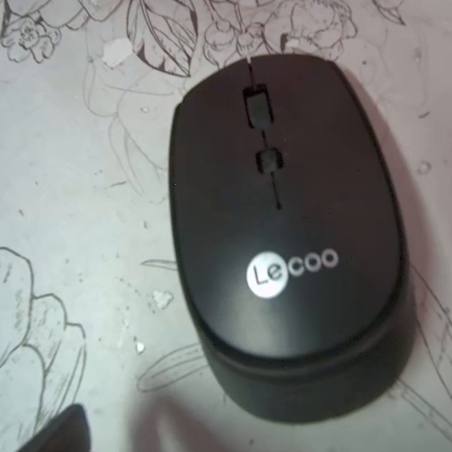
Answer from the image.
Camera-to-black oval mouse located at (x=285, y=228) range? Answer in a sentence.
=> The black oval mouse located at (x=285, y=228) is at a depth of 0.090 m.
width of the black oval mouse located at (x=285, y=228)? Answer in a sentence.
=> The real-world width of the black oval mouse located at (x=285, y=228) is close to 0.054 m.
What would a ruler say the black oval mouse located at (x=285, y=228) is, lengthwise? Answer in a sentence.
=> Tip to tip, the black oval mouse located at (x=285, y=228) measures about 0.095 m.
